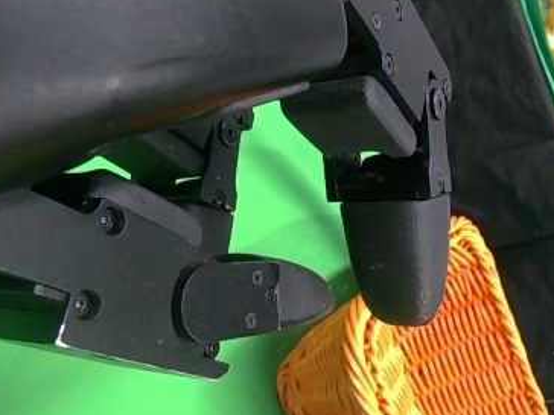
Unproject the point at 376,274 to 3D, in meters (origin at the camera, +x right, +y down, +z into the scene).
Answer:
(0.024, 0.016, 0.140)

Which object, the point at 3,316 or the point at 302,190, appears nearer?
the point at 3,316

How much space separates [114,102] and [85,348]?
0.04 meters

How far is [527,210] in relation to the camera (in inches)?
29.54

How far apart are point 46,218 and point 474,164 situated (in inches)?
29.61

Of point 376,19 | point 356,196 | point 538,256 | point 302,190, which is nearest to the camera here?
point 376,19

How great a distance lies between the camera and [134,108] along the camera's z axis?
0.208ft

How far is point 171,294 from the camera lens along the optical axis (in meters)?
0.10

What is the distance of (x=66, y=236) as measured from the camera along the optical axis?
0.08 meters

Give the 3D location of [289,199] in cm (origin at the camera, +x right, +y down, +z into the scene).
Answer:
(0.9, -0.5, 39.5)

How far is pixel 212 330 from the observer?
0.339 feet

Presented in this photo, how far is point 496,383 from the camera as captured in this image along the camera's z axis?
1.338ft

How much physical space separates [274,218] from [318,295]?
0.798 feet

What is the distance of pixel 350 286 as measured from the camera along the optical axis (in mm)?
413

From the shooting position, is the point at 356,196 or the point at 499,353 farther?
the point at 499,353

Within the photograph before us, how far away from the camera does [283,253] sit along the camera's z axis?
374mm

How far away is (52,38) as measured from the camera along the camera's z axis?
56 millimetres

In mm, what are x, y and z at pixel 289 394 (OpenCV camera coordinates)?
(7, 103, 329)

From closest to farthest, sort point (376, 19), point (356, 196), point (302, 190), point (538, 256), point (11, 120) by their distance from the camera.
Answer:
point (11, 120) → point (376, 19) → point (356, 196) → point (302, 190) → point (538, 256)

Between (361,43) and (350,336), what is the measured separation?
0.19m

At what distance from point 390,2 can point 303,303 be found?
0.211 ft

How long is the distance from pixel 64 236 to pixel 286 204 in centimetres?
31.1
